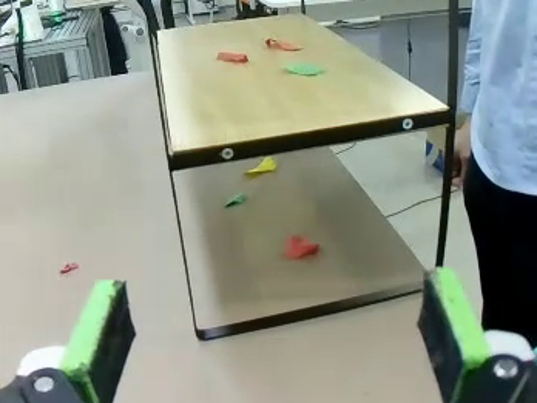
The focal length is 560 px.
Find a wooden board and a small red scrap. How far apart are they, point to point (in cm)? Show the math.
Wooden board: at (250, 107), depth ≈ 42.2 cm
Small red scrap: at (298, 246), depth ≈ 51.9 cm
Difference in the image plane ≈ 13.8 cm
Depth difference = 51.9 − 42.2 = 9.7 cm
Total distance = √(difference in the image plane² + depth difference²) = √(13.8² + 9.7²) = 16.9 cm
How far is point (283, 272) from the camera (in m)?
0.49
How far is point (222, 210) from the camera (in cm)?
59.8
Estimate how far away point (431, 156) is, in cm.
244.1
